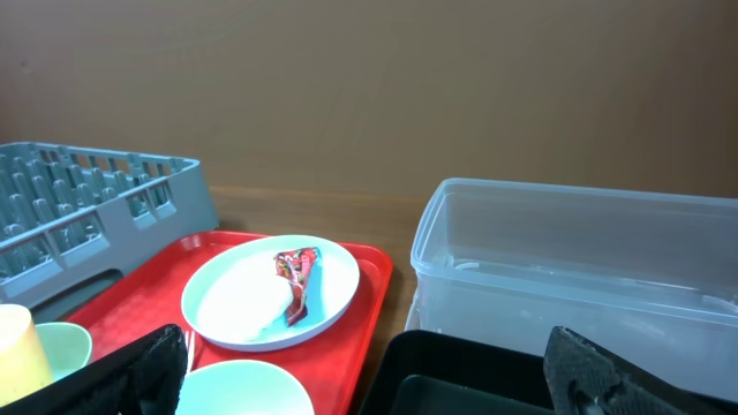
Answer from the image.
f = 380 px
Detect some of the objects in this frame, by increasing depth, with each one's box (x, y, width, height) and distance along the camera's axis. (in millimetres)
1. white plate: [175, 360, 139, 55]; 264 mm
2. black plastic bin: [360, 331, 378, 84]; 302 mm
3. light green bowl: [36, 322, 56, 58]; 305 mm
4. red tray: [68, 231, 324, 184]; 318 mm
5. gray dish rack: [0, 143, 218, 165]; 382 mm
6. clear plastic bin: [411, 179, 327, 222]; 388 mm
7. white plate: [181, 235, 179, 117]; 396 mm
8. red candy wrapper: [274, 248, 44, 78]; 436 mm

